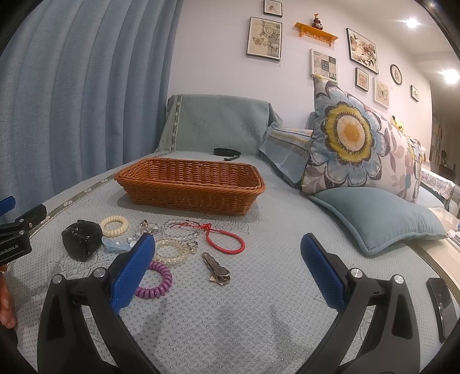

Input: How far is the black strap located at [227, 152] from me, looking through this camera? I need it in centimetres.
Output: 114.0
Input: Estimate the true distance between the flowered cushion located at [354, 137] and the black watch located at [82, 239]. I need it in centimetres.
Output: 61.9
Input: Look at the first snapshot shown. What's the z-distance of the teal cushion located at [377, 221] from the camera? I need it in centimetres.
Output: 26.9
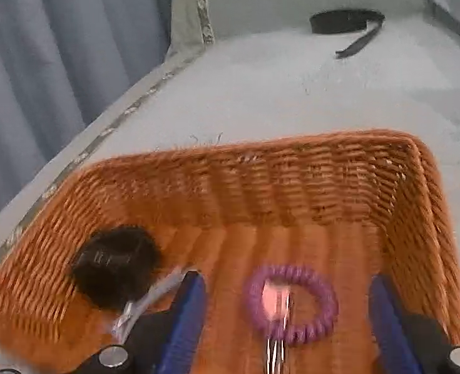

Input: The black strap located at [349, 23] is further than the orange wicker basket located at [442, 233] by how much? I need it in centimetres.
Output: 67.0
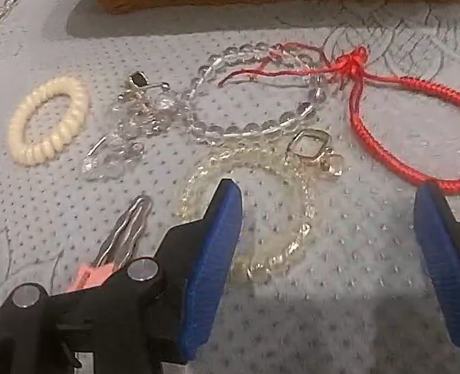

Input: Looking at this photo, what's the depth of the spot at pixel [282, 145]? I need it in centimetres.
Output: 15.2
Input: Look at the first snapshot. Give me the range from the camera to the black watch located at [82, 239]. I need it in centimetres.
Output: 15.7
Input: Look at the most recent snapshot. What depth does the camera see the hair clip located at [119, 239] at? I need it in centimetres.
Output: 15.4
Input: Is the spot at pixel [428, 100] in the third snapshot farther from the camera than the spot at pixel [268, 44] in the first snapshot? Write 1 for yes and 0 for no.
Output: 0
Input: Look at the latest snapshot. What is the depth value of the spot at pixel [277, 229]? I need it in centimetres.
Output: 13.6
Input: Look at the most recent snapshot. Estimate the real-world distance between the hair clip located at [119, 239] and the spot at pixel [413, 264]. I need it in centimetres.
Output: 10.4
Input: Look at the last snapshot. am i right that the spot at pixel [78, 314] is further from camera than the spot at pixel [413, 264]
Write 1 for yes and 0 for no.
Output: 0
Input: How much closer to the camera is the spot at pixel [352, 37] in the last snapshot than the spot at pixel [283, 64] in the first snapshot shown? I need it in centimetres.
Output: 105.3
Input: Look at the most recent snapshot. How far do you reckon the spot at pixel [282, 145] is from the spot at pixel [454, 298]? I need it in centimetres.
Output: 9.1
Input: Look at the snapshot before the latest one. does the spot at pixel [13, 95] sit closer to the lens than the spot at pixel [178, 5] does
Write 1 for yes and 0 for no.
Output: 1
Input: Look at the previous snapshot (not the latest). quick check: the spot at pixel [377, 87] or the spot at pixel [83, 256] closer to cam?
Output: spot at pixel [83, 256]
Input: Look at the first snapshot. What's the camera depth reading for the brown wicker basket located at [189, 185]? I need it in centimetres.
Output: 28.0
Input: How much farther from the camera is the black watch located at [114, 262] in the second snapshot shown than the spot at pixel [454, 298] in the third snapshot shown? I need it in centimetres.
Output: 15.6
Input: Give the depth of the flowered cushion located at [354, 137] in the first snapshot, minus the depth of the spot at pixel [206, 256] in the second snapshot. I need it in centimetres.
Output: 11.8
